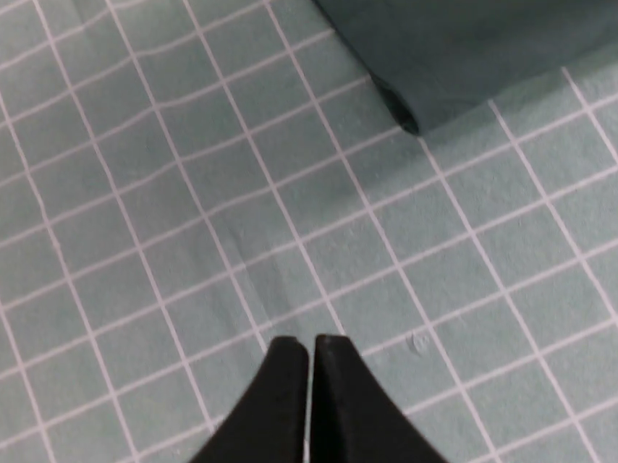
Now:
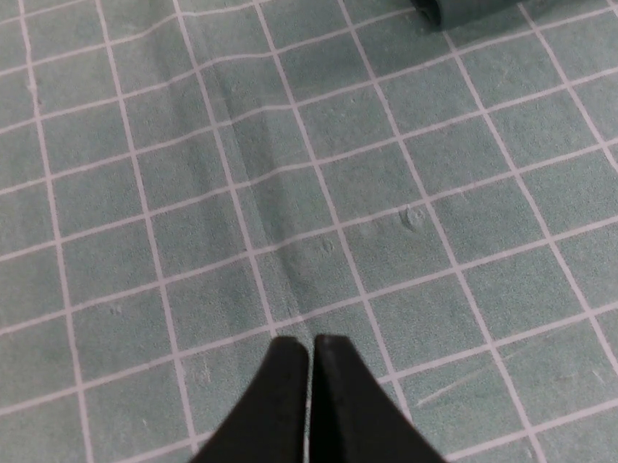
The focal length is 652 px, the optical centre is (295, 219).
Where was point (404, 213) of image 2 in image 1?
[409, 339]
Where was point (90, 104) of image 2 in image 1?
[114, 257]
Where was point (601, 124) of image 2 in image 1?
[578, 236]
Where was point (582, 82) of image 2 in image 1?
[559, 195]
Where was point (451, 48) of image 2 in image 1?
[437, 170]
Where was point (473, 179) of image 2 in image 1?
[467, 303]
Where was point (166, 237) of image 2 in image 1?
[207, 384]
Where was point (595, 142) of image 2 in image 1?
[573, 255]
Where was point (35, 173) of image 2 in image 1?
[79, 331]
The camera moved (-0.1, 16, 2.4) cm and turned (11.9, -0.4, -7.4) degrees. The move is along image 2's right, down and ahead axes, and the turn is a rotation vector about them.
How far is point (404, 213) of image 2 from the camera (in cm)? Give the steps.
Same point in image 1: (409, 339)
Lens distortion: small
With the camera's turn undone = (409, 339) rotated by (-11.9, 0.4, 7.4) degrees = (395, 502)
Disparity in y = 502 − 213 = 289 px
Pixels from centre = 502 − 219 = 283 px
Depth = (focal length × move down − pixels from centre × move ahead) / disparity = (652 × 16 − 283 × 2.4) / 289 = (10432 − 679.2) / 289 = 9752.8 / 289 = 33.7 cm
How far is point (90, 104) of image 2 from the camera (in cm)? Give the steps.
Same point in image 1: (114, 257)
Lens distortion: small
With the camera's turn undone = (114, 257) rotated by (-11.9, 0.4, 7.4) degrees = (101, 371)
Disparity in y = 371 − 104 = 267 px
Pixels from centre = 371 − 219 = 152 px
Depth = (focal length × move down − pixels from centre × move ahead) / disparity = (652 × 16 − 152 × 2.4) / 267 = (10432 − 364.8) / 267 = 10067.2 / 267 = 37.7 cm
